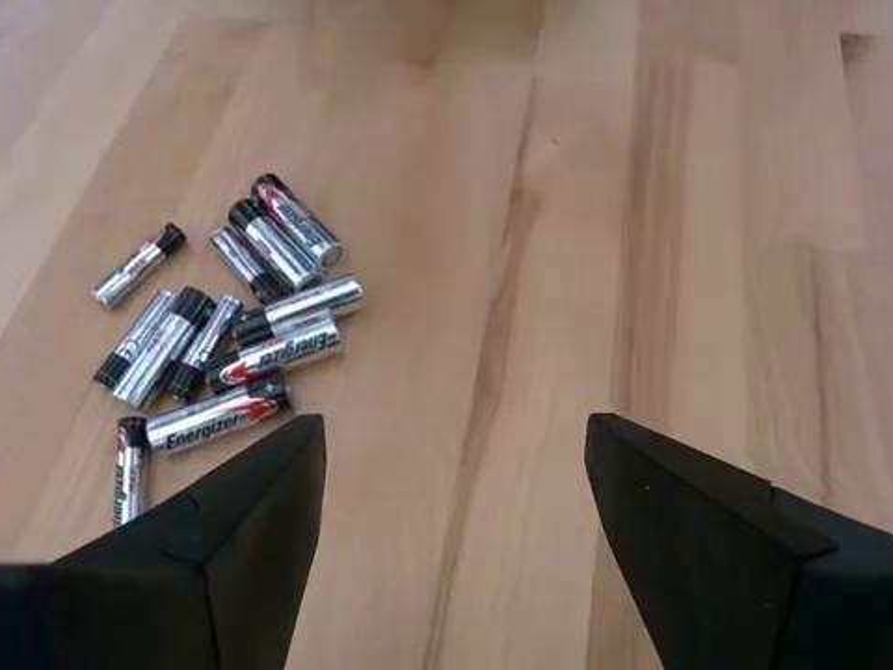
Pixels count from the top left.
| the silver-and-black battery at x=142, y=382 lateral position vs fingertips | left: 104 mm |
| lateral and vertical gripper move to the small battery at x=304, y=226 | left: 50 mm, up: 17 mm |
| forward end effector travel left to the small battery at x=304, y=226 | 145 mm |
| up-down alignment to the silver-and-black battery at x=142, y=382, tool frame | down: 32 mm |
